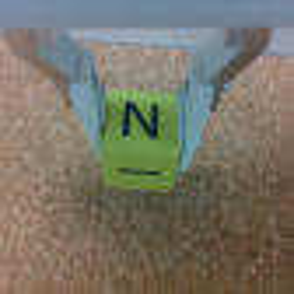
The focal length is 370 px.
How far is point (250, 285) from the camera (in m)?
0.186
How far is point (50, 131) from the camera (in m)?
0.251
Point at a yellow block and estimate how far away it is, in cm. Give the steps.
Pixel: (141, 141)
Edges: (103, 141), (176, 141)
Span in the image = 176 − 103 = 73 px
Physical span ≈ 3.4 cm
Distance = focal length × physical span ÷ span in the image = 370 × 3.4 ÷ 73 = 17.2 cm
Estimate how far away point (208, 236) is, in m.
0.202
